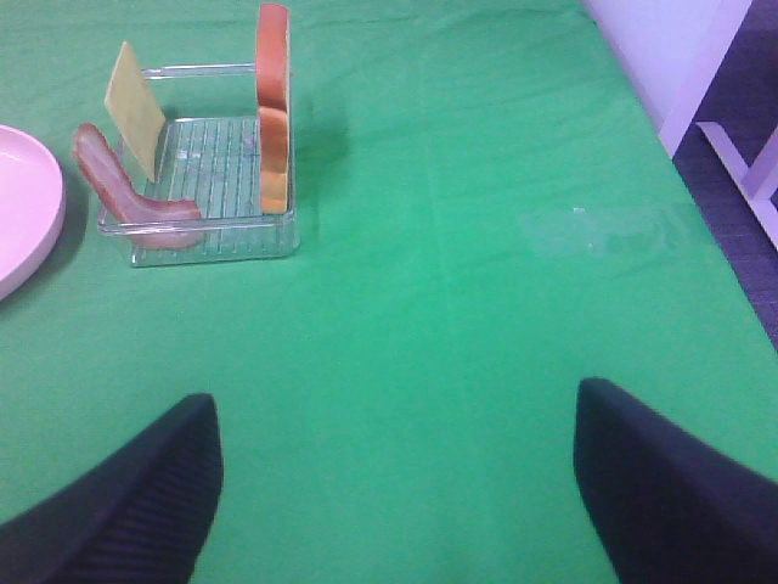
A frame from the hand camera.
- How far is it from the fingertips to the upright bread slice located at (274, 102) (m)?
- It's 0.329 meters.
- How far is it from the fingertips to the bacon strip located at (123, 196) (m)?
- It's 0.377 meters.
